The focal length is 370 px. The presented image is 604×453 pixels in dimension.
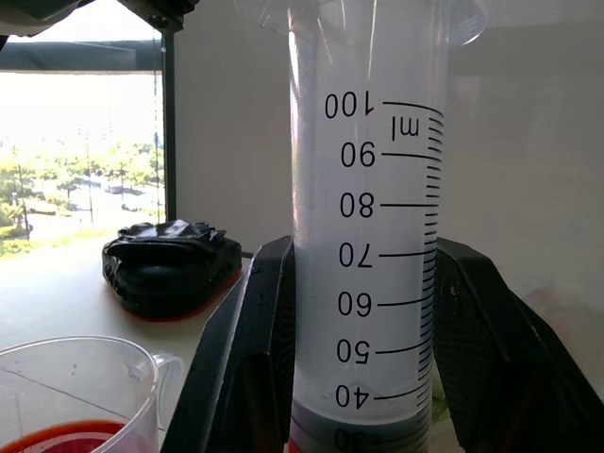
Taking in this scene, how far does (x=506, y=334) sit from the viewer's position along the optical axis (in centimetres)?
5.9

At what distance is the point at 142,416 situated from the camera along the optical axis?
15.5 centimetres

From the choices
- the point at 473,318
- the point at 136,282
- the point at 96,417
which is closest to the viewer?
the point at 473,318

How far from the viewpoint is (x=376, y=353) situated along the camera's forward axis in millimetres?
76

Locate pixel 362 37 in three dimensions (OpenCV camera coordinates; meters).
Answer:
(0.012, -0.035, 0.068)

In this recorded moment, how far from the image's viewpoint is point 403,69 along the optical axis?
0.07 metres

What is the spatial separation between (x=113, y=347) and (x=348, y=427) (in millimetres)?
170

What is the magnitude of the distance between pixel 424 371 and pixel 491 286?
27mm

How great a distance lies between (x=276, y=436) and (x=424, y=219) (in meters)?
0.05

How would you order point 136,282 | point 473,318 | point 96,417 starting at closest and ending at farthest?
point 473,318
point 96,417
point 136,282

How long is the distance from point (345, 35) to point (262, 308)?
0.05 meters

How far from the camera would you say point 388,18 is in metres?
0.07

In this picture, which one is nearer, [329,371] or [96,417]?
[329,371]

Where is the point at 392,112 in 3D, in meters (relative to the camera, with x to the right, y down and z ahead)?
(0.018, -0.021, 0.070)

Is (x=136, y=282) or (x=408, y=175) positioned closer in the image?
(x=408, y=175)

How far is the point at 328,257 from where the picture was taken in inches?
2.98

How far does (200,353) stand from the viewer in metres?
0.06

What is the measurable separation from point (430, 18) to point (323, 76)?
0.90 inches

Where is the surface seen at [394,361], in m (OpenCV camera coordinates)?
(0.020, 0.028, 0.077)

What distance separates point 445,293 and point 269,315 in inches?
1.46

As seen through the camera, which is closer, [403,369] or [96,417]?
[403,369]

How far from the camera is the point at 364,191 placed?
2.81 inches

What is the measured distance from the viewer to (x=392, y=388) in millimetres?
78
